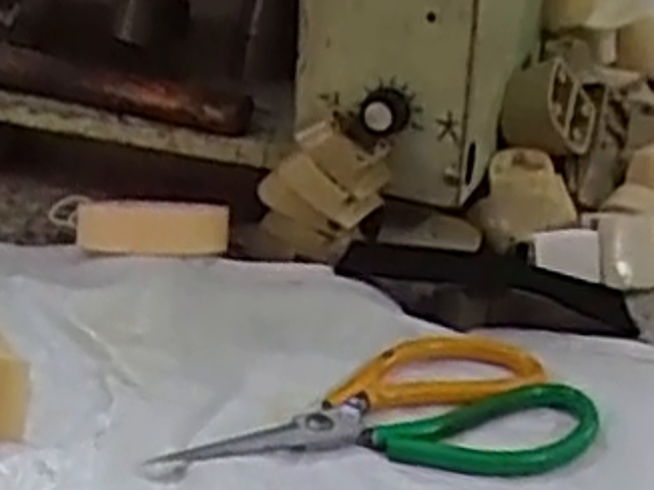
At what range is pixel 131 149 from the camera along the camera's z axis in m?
0.757

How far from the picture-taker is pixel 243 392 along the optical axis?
0.554 m

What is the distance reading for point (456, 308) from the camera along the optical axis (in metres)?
0.630

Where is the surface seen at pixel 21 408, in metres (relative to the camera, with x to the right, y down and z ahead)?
(-0.131, 0.070, 0.522)

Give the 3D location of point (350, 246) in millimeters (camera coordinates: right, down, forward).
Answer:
(12, 0, 669)

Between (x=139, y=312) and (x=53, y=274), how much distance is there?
0.065 meters

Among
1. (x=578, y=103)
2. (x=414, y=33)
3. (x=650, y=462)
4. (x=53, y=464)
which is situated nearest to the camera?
(x=53, y=464)

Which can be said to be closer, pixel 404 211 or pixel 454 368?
pixel 454 368

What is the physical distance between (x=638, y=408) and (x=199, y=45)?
1.308 ft

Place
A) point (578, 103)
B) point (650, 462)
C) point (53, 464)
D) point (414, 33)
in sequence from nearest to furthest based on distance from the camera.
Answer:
point (53, 464), point (650, 462), point (414, 33), point (578, 103)

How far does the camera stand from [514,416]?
56.0 cm

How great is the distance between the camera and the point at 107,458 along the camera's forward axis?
0.510 meters

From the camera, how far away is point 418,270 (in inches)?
25.17

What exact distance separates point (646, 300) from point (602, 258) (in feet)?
0.108

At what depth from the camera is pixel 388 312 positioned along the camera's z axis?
0.622 metres

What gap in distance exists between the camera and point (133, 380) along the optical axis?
1.840ft

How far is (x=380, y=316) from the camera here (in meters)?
0.618

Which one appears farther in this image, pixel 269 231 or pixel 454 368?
pixel 269 231

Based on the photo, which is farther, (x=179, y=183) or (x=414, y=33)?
(x=179, y=183)

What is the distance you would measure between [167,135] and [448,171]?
17.6cm

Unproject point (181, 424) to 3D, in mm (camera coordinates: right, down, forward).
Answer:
(-63, 78, 532)

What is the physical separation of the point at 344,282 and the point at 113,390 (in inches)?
5.62

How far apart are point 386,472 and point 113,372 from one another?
137 millimetres
